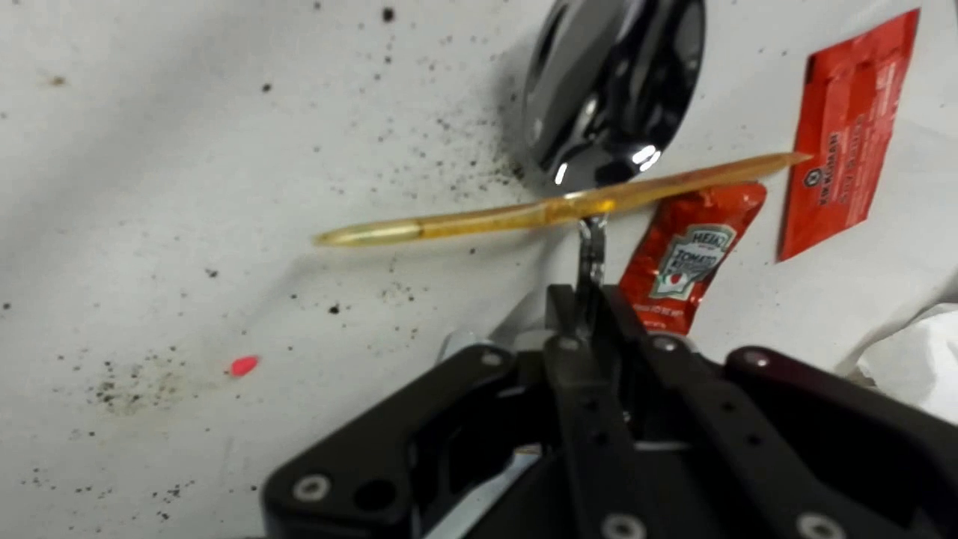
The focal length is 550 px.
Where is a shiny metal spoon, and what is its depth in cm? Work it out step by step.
Position in the image: (613, 90)
Edges: (522, 96), (691, 96)
Size in the image = 691 - 522 = 169 px
Physical size ≈ 4.1 cm
Depth = focal length * physical size / size in the image = 550 * 4.1 / 169 = 13.3 cm
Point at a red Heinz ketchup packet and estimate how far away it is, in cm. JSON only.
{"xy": [692, 262], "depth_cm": 19.1}
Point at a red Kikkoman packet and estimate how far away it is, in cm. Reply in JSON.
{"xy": [849, 128], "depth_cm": 19.6}
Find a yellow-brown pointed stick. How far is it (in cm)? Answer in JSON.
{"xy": [479, 219], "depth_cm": 15.1}
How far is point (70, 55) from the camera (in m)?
0.10
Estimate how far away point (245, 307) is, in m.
0.14
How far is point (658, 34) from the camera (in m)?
0.12
